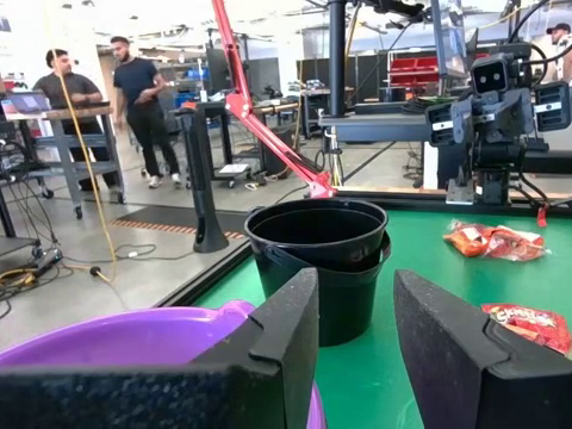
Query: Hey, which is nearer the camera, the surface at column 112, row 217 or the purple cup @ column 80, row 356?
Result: the purple cup @ column 80, row 356
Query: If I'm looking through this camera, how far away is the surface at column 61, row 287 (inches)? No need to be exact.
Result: 100 in
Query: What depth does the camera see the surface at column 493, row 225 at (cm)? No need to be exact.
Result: 62 cm
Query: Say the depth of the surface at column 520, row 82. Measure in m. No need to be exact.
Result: 0.53 m
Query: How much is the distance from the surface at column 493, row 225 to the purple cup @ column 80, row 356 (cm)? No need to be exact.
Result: 62 cm
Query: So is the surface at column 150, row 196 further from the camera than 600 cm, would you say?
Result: no
